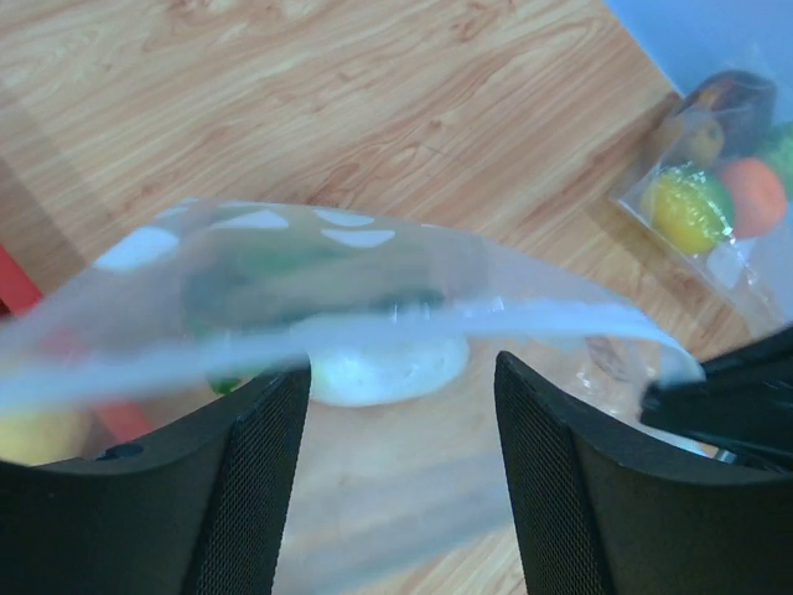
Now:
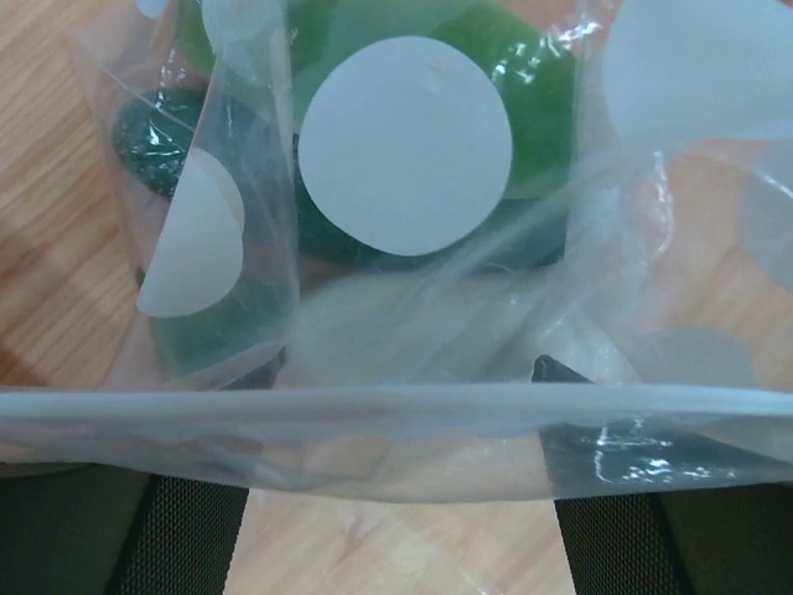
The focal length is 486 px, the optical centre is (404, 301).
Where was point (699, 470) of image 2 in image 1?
on the gripper
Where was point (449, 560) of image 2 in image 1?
[405, 520]
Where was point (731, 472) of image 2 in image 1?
on the gripper
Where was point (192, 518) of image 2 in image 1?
on the gripper
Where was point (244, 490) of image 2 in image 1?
on the gripper
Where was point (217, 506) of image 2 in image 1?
on the gripper
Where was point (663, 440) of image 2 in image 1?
on the gripper
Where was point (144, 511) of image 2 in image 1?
on the gripper
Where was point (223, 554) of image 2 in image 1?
on the gripper
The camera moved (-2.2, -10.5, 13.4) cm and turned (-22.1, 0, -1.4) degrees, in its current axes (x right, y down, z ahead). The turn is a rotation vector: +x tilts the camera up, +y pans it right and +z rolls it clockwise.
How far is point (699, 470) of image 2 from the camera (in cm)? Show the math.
In image 1: it moves with the camera, so can't triangulate
Depth ≈ 6.9 cm
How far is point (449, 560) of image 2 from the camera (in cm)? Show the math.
In image 1: (405, 520)
Lens distortion: small
Without the rotation = (405, 520) rotated by (22.1, 0, 1.4) degrees = (402, 319)
Parallax in y = 319 − 560 = -241 px
Pixels from centre = 319 − 301 = 18 px
Depth = (focal length × move down − pixels from centre × move ahead) / parallax = (486 × (-10.5) − 18 × 13.4) / (-241) = (-5103 − 241.2) / (-241) = -5344.2 / (-241) = 22.2 cm
